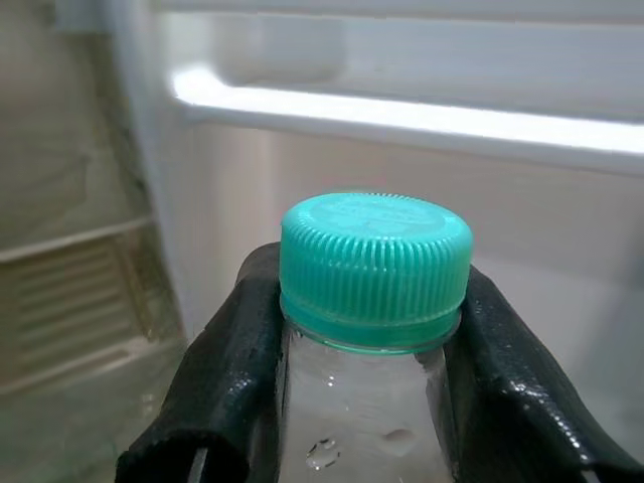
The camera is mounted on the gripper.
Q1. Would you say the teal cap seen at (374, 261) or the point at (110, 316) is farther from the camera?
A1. the point at (110, 316)

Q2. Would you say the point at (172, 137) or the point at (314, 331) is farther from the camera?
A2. the point at (172, 137)

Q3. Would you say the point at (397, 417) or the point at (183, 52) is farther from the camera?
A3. the point at (183, 52)

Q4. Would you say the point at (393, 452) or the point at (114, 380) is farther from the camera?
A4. the point at (114, 380)

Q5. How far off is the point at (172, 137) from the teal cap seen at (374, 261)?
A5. around 16.4cm

